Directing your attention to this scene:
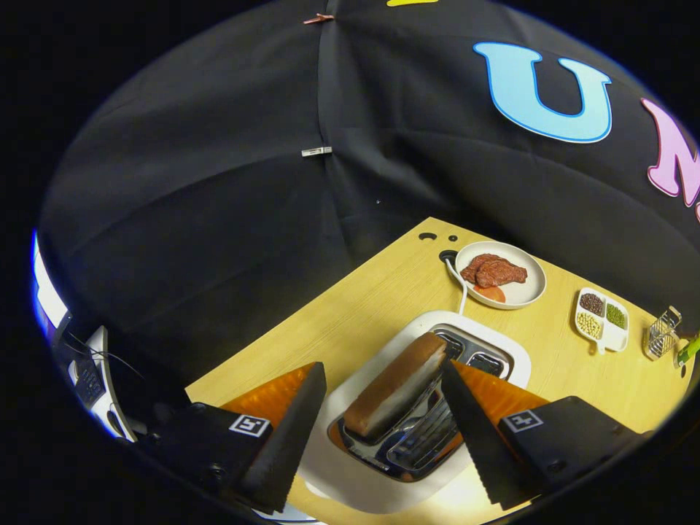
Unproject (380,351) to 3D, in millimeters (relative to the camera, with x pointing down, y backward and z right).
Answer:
(84, -184, 24)

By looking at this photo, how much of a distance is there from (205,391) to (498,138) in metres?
0.86

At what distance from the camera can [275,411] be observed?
0.08 meters

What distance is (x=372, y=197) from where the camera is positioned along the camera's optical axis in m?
0.83

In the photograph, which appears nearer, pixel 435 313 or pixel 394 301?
pixel 435 313

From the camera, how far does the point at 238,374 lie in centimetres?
33.7

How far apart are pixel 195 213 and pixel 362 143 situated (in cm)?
56.7

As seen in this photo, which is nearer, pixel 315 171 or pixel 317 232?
pixel 315 171

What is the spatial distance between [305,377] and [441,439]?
0.10 m

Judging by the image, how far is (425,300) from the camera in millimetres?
433

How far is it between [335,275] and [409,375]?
0.89 meters

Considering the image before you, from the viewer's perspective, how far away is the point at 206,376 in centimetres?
33.1

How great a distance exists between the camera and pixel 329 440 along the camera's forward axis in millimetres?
120

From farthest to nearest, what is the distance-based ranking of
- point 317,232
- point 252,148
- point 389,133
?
point 317,232, point 389,133, point 252,148

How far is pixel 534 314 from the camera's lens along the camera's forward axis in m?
0.35

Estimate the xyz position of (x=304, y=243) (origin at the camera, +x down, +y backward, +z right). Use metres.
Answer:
(-0.076, -0.843, -0.164)

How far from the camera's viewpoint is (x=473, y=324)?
18.2 cm
